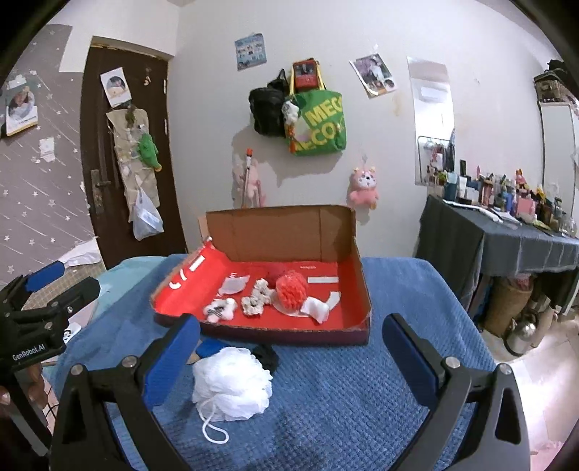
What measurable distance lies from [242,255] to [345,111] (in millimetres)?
1096

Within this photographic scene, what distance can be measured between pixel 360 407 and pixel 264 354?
13.8 cm

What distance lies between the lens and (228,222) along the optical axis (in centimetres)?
51.9

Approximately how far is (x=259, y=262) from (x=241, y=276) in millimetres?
86

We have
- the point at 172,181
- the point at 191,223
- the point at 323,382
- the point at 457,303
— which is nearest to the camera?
the point at 323,382

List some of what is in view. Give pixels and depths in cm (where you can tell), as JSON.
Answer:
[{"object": "fluffy white mesh bath puff", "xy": [232, 384]}, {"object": "flat translucent pouch", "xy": [233, 284], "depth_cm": 44.3}, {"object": "knobbly cream scrunchie", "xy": [258, 297], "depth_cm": 37.6}, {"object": "small folded white cloth", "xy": [316, 310], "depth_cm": 34.3}, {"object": "ruffled orange-red mesh puff", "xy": [291, 290]}, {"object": "black-and-white bow", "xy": [219, 311], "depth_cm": 35.6}]

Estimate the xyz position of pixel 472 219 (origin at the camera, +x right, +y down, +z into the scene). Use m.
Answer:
(0.787, -0.137, 0.708)

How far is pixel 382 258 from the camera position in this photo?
525 millimetres

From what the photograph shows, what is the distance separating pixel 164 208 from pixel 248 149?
0.78 m

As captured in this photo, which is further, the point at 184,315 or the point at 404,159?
the point at 404,159

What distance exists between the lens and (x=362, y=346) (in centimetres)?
28.9

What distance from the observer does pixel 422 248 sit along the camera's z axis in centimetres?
125.0

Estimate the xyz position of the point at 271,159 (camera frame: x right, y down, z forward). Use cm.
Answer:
(-11.9, -58.4, 132.4)

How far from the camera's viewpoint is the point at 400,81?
0.92 m

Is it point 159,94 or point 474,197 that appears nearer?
point 474,197

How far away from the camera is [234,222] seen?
517 mm

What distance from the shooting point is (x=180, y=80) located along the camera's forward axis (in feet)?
3.82

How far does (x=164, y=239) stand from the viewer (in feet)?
4.87
